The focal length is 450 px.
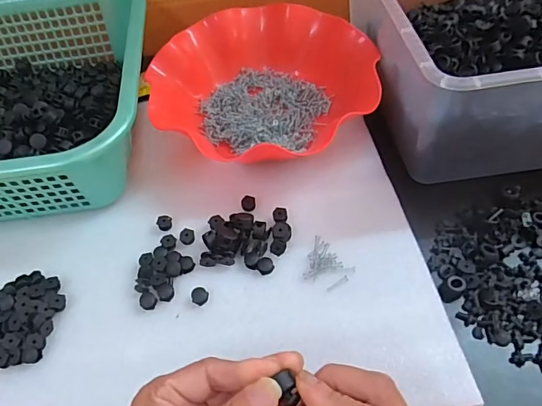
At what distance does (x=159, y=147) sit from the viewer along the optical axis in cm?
47.4

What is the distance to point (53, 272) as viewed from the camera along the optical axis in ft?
1.246

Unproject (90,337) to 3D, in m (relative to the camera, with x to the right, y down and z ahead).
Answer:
(-0.146, 0.109, 0.348)

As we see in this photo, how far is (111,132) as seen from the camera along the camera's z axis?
350 millimetres

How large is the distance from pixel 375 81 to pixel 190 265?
0.238m

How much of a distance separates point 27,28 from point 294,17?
32.4 cm

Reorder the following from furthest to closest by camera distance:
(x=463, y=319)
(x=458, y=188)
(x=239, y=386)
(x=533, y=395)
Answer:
(x=458, y=188) > (x=463, y=319) > (x=533, y=395) > (x=239, y=386)

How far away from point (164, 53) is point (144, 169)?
0.129 m

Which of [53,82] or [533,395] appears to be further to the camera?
[53,82]

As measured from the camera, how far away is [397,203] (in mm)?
416

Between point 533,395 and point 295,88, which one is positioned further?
point 295,88

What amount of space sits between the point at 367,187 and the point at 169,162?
20.2 centimetres

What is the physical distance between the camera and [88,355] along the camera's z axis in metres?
0.339

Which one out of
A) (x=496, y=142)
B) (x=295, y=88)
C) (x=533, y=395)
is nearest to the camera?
(x=533, y=395)

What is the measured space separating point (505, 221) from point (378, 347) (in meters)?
0.168

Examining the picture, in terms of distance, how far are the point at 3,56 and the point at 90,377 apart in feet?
1.416

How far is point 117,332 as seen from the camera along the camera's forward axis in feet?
1.150

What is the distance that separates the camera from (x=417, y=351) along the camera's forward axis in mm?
332

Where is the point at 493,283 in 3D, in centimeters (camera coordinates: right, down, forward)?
(17.7, 6.5, 37.5)

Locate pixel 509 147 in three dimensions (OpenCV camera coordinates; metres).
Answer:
(0.206, -0.048, 0.411)

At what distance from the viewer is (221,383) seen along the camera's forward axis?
0.253 meters

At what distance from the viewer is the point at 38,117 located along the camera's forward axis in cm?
44.9

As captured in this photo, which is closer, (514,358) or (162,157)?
(514,358)
